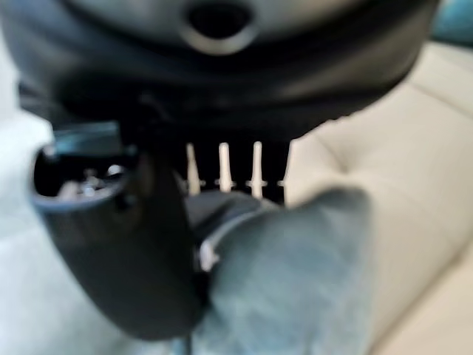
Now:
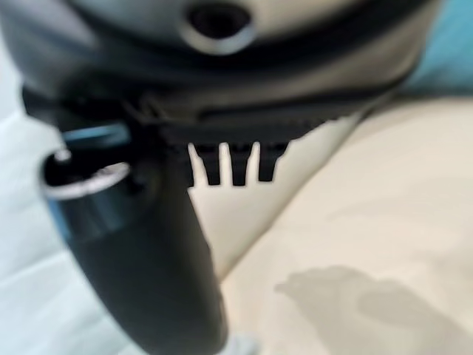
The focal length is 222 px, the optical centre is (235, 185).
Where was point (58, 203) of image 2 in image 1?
on the gripper
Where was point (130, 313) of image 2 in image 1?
on the gripper
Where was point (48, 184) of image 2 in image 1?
on the gripper
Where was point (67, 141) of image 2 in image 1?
on the gripper
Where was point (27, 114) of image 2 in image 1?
on the gripper
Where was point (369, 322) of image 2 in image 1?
out of view
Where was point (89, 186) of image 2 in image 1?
moved
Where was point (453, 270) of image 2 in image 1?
out of view
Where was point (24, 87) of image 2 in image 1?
on the gripper
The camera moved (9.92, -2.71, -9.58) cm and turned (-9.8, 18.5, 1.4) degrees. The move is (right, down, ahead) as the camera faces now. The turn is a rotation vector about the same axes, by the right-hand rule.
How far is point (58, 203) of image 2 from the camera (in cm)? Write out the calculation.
Match in image 1: it moves with the camera, so can't triangulate
Depth by eye ≈ 5.5 cm
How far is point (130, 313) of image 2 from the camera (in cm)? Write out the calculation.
Match in image 1: it moves with the camera, so can't triangulate
Depth by eye ≈ 7.4 cm
